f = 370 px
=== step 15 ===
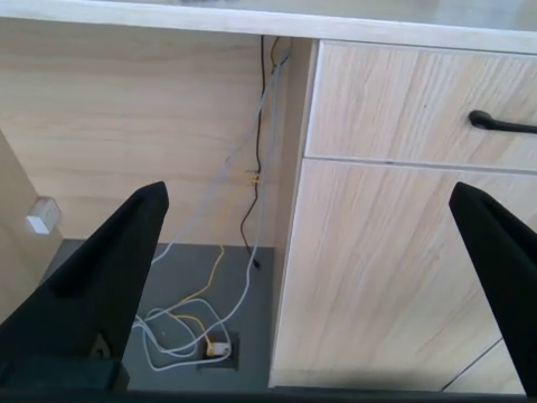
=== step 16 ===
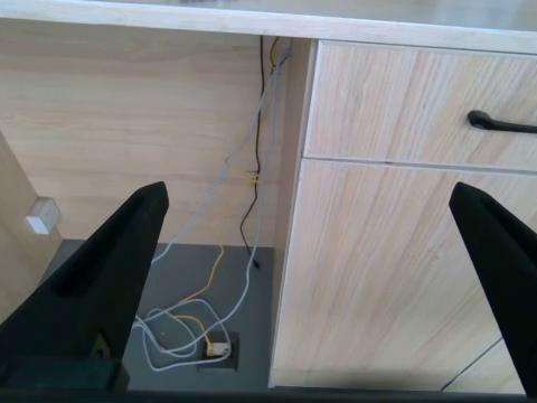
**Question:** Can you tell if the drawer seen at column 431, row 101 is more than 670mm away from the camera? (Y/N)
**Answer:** N

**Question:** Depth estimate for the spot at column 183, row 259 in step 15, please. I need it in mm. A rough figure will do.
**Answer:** roughly 1309mm

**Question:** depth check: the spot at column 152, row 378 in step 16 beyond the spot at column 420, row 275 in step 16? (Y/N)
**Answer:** Y

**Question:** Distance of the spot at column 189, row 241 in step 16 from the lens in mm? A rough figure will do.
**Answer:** roughly 1349mm

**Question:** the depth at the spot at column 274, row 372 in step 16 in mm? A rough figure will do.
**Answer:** roughly 874mm

